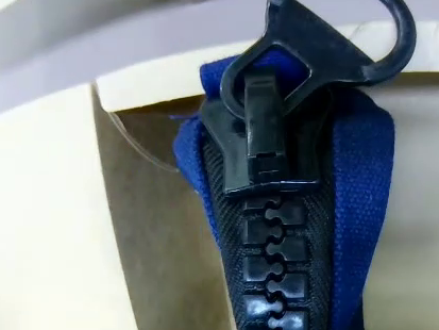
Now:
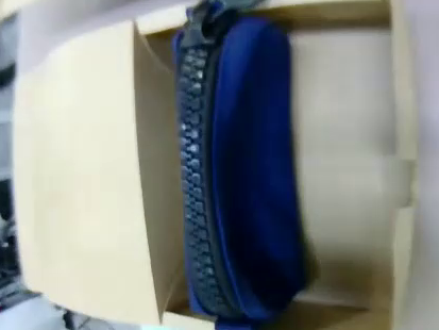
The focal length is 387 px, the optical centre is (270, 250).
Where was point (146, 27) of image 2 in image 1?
[113, 97]
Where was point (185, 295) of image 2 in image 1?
out of view
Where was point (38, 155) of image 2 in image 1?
out of view
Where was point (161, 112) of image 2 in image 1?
[158, 241]
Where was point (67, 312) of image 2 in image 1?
out of view
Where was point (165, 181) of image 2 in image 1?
out of view
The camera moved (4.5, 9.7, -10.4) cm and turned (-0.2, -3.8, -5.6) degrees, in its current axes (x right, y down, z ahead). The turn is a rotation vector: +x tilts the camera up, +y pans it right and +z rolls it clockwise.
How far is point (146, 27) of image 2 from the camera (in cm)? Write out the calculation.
Match in image 1: (113, 97)
Lens distortion: too large to triangulate
Depth ≈ 23.6 cm
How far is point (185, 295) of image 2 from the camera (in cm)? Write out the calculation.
Match in image 1: out of view, so can't triangulate
Depth ≈ 31.7 cm
